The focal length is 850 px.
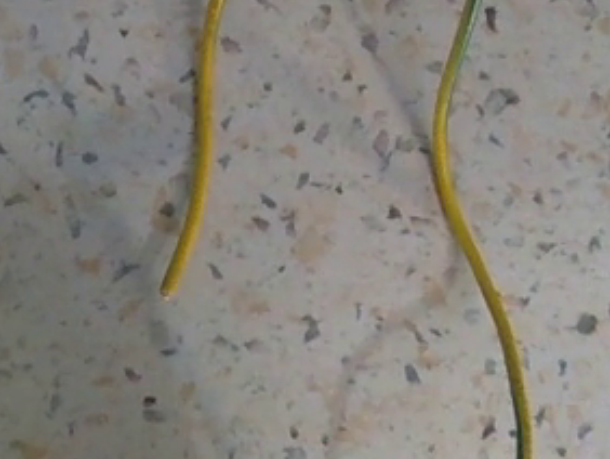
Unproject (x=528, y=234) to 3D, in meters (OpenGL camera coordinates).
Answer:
(0.033, -0.001, -0.130)

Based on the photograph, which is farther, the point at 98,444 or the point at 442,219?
the point at 442,219

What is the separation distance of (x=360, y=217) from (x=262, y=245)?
1.5 cm

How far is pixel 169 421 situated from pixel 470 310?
0.047 metres

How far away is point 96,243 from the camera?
10.4 cm

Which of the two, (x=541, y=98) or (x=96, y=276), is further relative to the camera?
(x=541, y=98)

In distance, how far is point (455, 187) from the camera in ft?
0.410

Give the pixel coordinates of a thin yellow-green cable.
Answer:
(442,161)

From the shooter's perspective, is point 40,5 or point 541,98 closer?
point 40,5

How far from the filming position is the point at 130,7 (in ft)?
0.350

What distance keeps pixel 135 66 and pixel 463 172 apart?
5.0 cm

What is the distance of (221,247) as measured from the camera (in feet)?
0.363

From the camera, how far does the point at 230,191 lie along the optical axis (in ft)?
0.365

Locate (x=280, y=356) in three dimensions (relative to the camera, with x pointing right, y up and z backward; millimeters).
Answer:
(-3, -17, -114)

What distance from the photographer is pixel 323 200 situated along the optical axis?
0.117 meters

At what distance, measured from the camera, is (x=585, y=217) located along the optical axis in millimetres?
134

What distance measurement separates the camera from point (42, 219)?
101 mm
